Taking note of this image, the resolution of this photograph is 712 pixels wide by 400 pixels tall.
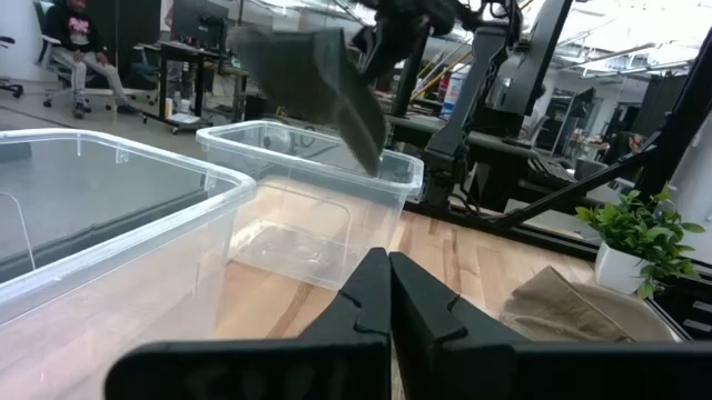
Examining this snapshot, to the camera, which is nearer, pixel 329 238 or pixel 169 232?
pixel 169 232

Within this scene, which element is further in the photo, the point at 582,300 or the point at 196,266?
the point at 582,300

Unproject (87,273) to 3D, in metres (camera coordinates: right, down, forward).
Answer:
(-0.115, 0.030, 0.151)

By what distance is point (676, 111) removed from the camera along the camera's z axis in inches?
22.95

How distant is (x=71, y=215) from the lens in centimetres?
31.4

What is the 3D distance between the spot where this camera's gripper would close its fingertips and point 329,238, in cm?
30.0

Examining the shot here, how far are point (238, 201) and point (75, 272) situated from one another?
0.359 ft

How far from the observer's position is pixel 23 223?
0.928 feet

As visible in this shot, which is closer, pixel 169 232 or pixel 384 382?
pixel 384 382

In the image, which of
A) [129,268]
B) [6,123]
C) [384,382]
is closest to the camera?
[384,382]

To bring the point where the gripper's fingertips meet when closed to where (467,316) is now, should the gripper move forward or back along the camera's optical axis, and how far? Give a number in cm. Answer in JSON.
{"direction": "back", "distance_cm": 4.3}

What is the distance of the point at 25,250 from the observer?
28.5 cm

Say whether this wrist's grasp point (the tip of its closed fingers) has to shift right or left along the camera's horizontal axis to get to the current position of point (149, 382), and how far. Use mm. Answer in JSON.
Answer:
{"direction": "left", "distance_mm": 32}

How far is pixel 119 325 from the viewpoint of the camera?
19.4cm

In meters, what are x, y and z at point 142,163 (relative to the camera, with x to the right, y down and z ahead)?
(-0.187, -0.034, 0.309)

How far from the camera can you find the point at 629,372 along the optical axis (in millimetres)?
36

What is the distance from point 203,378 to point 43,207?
1.166 ft

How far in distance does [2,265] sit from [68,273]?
203mm

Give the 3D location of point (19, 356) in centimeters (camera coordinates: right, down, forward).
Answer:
(-13.8, 6.2, 14.5)

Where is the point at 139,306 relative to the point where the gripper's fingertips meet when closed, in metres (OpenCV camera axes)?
(-0.134, 0.039, 0.092)

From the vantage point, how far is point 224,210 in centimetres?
23.3

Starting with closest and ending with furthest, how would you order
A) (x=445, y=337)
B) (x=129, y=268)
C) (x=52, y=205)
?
(x=445, y=337) → (x=129, y=268) → (x=52, y=205)

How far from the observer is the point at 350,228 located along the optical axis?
401mm

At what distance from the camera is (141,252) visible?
0.175 meters

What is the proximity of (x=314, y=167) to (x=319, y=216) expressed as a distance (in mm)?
59

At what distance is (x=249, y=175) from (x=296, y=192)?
5.7cm

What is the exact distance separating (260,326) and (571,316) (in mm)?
305
